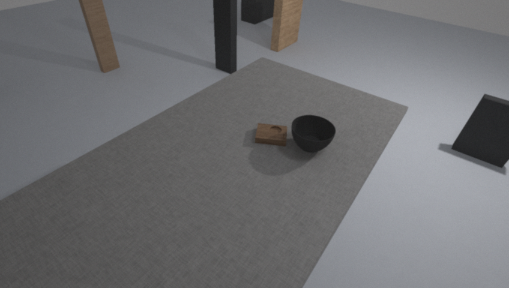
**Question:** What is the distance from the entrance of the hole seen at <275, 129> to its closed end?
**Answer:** Approximately 6 mm

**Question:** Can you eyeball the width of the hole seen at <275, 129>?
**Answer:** Approximately 38 mm

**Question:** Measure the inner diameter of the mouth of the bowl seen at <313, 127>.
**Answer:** Approximately 128 mm

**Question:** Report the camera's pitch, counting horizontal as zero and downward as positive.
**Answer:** Approximately 40°

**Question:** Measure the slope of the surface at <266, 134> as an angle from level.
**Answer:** Approximately 1°

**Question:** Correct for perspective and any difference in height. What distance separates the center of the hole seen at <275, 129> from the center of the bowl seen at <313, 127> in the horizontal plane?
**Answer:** Approximately 115 mm

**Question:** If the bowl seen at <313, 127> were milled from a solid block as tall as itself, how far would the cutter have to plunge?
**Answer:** Approximately 63 mm

